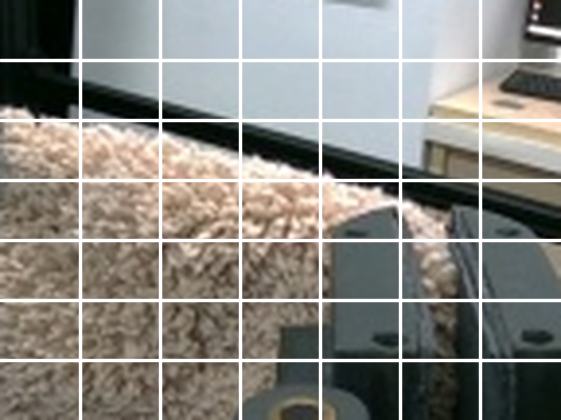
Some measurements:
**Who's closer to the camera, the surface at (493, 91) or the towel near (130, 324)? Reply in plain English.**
Between the surface at (493, 91) and the towel near (130, 324), the one more in the foreground is the towel near (130, 324).

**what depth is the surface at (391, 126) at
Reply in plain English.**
The z-distance from the camera to the surface at (391, 126) is 1465 mm.

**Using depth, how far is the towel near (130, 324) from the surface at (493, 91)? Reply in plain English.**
A straight line from the towel near (130, 324) to the surface at (493, 91) would be 1490 mm long.

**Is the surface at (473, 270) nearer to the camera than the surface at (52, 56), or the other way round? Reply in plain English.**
Between the surface at (473, 270) and the surface at (52, 56), the nearer to the camera turns out to be the surface at (473, 270).

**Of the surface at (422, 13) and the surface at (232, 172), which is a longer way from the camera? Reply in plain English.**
Between the surface at (232, 172) and the surface at (422, 13), the one that lies farther from the camera is the surface at (422, 13).

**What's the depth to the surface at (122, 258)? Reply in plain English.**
The distance from the camera to the surface at (122, 258) is 142 mm.

